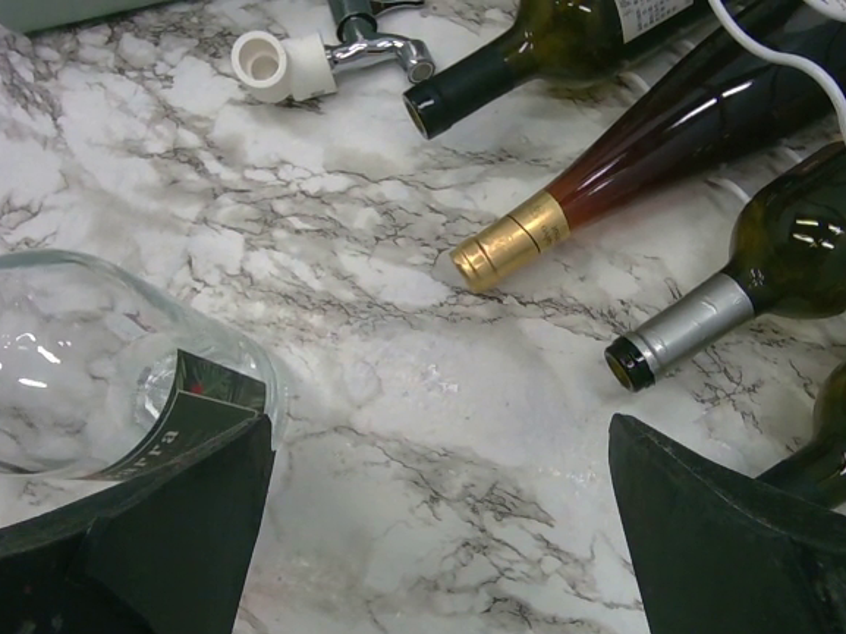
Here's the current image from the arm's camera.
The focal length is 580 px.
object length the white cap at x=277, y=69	0.059 m.
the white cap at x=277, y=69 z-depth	0.352 m.
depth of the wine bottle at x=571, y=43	0.313 m.
